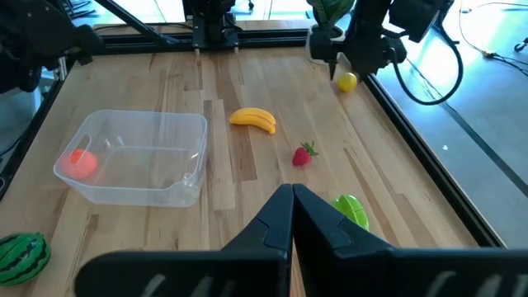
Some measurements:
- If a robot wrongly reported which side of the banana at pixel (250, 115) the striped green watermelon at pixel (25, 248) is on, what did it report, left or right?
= right
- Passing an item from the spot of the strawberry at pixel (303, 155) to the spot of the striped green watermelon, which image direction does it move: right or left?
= left
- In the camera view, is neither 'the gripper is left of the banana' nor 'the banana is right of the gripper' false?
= no
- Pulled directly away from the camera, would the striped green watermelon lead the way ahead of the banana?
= no
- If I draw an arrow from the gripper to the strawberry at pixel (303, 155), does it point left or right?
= right
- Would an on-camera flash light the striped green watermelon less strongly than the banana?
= no
